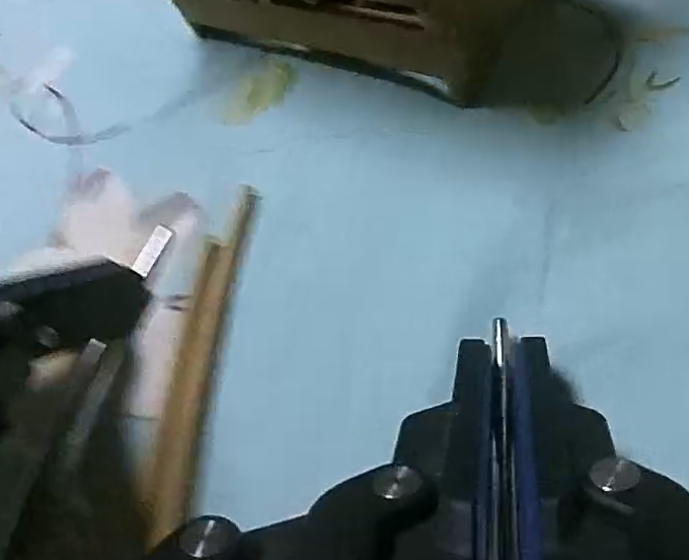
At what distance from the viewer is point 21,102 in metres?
0.292

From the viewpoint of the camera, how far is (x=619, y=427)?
0.377ft

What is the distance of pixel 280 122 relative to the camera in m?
0.199

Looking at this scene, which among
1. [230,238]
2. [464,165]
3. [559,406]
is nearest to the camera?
[559,406]

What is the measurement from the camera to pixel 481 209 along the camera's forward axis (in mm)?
153

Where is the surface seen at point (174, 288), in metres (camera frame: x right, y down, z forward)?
(-0.051, 0.004, 0.182)

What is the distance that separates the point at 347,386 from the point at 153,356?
0.203 ft

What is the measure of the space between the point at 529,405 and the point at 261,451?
7.5cm

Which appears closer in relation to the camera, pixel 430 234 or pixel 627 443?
pixel 627 443

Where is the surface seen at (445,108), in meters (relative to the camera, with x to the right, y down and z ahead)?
(0.028, -0.050, 0.174)

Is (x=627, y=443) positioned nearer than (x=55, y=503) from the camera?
Yes

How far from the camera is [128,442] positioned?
0.162 m

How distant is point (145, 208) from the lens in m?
0.205

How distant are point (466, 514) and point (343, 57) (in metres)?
0.167

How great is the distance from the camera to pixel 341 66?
20.1cm

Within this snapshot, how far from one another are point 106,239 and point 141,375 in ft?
0.188

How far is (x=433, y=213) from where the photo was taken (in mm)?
158

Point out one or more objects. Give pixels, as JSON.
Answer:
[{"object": "thin flat metal utensil", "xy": [509, 410]}]
